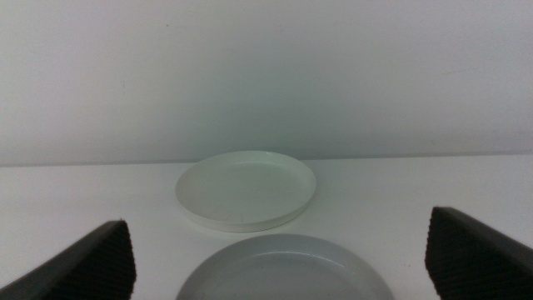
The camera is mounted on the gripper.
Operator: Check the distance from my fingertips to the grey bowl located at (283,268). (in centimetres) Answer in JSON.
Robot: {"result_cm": 26.3}
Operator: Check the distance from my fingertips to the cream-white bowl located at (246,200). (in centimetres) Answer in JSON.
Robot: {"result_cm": 37.6}
